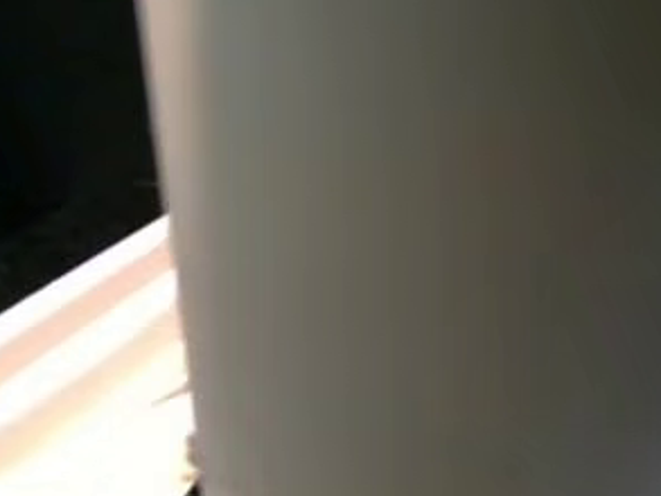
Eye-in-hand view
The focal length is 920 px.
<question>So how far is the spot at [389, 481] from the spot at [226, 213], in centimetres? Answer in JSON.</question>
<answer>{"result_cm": 2.1}</answer>
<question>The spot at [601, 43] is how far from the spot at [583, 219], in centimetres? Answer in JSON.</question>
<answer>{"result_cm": 1.0}</answer>
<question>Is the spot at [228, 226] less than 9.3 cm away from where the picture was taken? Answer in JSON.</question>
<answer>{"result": true}</answer>
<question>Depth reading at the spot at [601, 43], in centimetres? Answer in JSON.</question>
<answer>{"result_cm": 5.1}</answer>
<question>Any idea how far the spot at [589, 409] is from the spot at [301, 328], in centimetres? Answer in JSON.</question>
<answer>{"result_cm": 2.0}</answer>
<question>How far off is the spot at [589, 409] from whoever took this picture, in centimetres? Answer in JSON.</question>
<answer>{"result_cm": 5.4}</answer>
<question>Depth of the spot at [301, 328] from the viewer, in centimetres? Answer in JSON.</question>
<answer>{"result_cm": 6.1}</answer>
